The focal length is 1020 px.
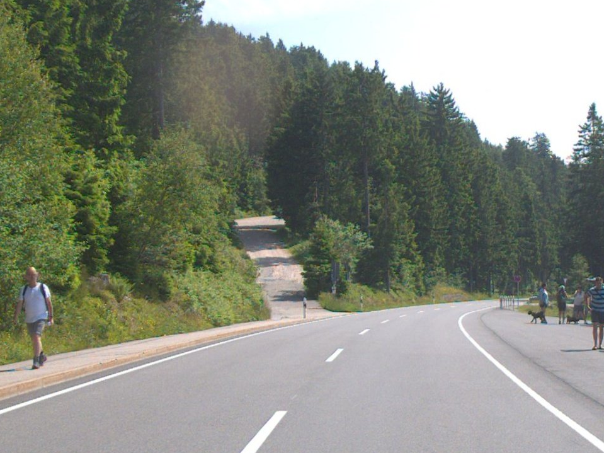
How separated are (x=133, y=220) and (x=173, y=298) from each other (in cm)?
335

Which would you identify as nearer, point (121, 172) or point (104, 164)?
point (104, 164)

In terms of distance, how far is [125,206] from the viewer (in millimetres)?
38818

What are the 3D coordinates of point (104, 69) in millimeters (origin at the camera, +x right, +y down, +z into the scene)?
(-7127, -5413, 38094)

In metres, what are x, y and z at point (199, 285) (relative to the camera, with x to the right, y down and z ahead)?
(-4.42, 2.44, 44.66)

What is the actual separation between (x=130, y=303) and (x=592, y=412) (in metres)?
22.7

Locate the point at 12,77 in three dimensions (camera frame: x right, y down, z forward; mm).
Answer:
(-6920, -3378, 25341)

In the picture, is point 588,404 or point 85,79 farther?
point 85,79

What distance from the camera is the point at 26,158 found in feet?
76.2

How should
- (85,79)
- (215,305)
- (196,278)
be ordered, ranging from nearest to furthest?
(85,79) < (215,305) < (196,278)

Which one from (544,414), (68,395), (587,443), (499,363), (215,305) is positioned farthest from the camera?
(215,305)

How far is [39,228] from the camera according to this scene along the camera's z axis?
25330 millimetres

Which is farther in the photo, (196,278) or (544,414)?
(196,278)

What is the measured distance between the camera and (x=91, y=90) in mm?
38205

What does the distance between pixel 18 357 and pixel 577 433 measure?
14.0 m

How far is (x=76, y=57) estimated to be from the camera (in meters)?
40.0

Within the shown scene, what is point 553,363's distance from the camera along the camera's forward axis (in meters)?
19.6

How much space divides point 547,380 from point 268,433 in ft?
23.6

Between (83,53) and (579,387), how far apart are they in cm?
2747

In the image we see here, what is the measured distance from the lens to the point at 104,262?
3362 centimetres

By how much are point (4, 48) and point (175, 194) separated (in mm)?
15505

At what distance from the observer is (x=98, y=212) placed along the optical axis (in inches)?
1320

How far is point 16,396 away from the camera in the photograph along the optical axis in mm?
14196
